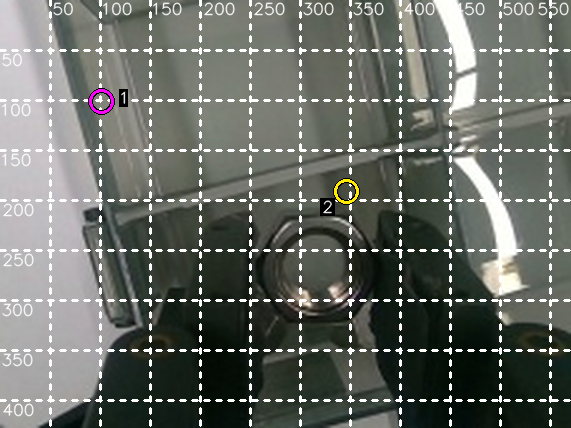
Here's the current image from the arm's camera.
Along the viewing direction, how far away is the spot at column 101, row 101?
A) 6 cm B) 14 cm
B) 14 cm
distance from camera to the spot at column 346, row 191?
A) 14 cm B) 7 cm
A) 14 cm
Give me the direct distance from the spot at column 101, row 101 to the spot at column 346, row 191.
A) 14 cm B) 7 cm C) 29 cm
B) 7 cm
